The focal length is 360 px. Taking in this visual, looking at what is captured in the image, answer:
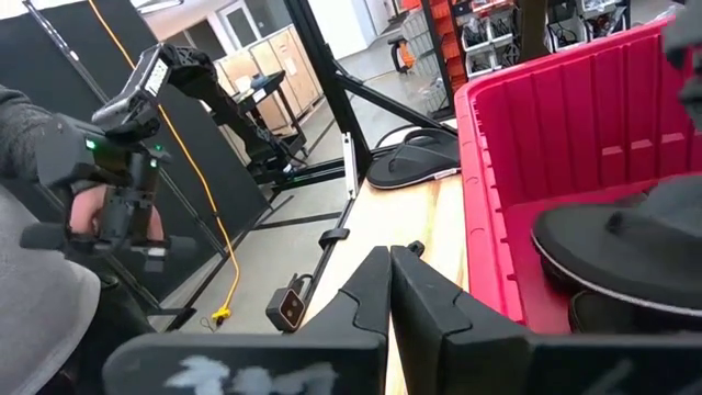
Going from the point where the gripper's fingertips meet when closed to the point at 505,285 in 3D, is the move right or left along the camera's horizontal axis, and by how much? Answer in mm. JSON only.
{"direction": "right", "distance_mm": 74}

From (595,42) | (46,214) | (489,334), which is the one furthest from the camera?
(46,214)

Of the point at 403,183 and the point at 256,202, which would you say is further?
the point at 256,202

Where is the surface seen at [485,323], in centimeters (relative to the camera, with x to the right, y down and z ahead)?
(2.3, 2.1, 6.1)

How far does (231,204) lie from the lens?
291.4 centimetres

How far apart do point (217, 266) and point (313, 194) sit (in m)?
0.97

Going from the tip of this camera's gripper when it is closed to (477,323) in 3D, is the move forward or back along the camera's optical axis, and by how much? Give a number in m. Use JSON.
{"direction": "back", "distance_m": 0.049}

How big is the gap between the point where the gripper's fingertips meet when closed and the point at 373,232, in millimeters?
540

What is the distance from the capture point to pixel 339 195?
2.90 m

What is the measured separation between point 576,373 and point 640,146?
0.55 meters

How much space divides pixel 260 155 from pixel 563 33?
2.06 metres

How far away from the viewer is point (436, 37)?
267.3 cm

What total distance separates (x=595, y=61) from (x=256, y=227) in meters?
2.87

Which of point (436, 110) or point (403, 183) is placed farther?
point (436, 110)

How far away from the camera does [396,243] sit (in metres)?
0.59

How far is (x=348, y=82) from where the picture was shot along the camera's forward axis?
2.460 ft

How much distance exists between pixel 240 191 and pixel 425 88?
201.8 cm

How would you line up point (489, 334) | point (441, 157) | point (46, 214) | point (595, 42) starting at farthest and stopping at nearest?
point (46, 214)
point (441, 157)
point (595, 42)
point (489, 334)

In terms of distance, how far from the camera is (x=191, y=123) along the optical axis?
2.64 metres

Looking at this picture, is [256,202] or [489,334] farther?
[256,202]

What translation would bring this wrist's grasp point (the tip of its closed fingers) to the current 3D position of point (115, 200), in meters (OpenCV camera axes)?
(-0.271, -0.019, 0.278)

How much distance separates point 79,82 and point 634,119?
2580 mm

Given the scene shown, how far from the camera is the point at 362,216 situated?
705mm

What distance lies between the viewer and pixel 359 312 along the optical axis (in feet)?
0.21

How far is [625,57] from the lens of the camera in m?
0.40

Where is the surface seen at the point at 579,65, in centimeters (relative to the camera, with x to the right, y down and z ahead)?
(26.8, -16.1, 41.7)

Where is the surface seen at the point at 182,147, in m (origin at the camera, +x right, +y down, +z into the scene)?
(-1.237, -0.388, 2.575)
